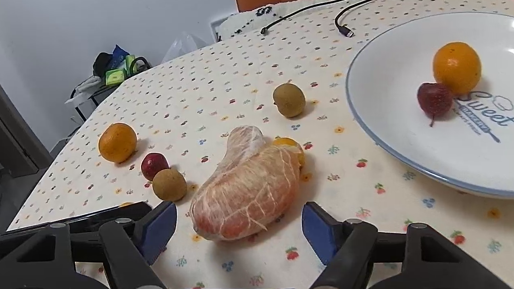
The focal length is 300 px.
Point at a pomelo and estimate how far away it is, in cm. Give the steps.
Position in the image: (248, 191)
Opposite edges: (218, 240), (276, 143)
Size in pixels = √((276 − 218)² + (240 − 143)²) = 113 px
Real size ≈ 6.7 cm
Distance = focal length × real size / size in pixels = 300 × 6.7 / 113 = 17.8 cm
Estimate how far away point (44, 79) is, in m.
2.105
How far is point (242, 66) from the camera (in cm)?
38.6
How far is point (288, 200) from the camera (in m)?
0.166
